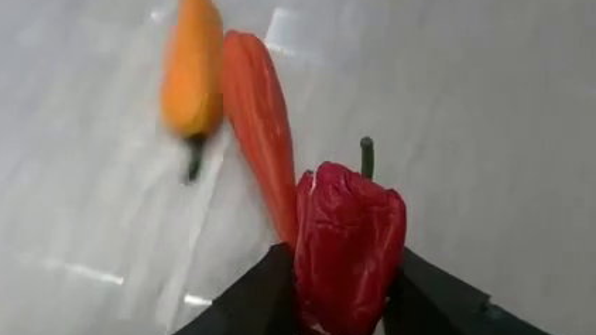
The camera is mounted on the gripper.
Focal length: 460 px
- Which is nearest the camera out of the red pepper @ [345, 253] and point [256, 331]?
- point [256, 331]
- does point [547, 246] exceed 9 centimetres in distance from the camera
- yes
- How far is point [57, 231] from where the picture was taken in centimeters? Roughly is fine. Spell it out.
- twelve centimetres
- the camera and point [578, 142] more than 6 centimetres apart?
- yes
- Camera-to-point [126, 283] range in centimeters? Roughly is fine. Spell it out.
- twelve centimetres
